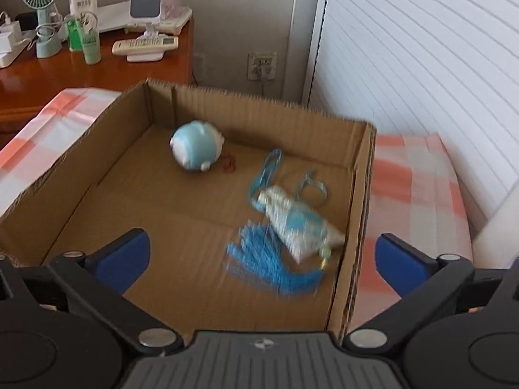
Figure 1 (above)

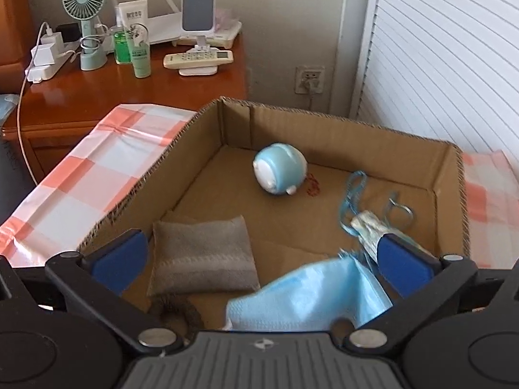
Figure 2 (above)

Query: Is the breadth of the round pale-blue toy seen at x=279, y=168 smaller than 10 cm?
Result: yes
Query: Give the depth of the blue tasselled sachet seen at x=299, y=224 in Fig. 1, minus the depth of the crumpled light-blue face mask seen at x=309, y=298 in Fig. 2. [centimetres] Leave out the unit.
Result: 6.5
